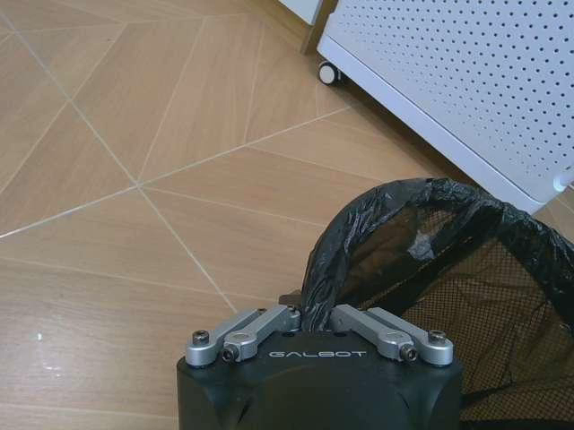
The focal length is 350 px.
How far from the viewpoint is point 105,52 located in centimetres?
66.0

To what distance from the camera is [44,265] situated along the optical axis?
1.325 feet

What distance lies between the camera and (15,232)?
41.6 centimetres

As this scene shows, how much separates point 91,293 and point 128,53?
19.63 inches

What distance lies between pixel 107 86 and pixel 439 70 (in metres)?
0.59

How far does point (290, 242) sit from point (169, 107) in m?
0.33

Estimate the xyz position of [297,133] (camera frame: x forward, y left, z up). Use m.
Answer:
(0.685, -0.018, 0.167)

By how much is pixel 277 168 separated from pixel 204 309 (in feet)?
0.92

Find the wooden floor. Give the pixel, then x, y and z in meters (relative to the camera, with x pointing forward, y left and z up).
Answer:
[134, 179], at (0.512, 0.222, 0.057)

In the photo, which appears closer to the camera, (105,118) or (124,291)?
(124,291)

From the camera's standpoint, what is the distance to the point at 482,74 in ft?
1.92

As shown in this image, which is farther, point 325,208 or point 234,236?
point 325,208

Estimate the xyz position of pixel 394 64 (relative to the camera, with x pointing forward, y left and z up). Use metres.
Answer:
(0.682, -0.206, 0.301)

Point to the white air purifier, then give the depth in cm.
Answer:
[466,81], 60.7 cm

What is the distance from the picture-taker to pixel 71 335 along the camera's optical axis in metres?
0.37

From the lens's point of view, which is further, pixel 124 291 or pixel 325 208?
pixel 325 208

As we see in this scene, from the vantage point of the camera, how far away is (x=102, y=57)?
0.65 m

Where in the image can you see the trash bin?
(447, 269)

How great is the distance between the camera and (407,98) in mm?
692

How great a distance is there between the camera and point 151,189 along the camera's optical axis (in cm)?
51.0
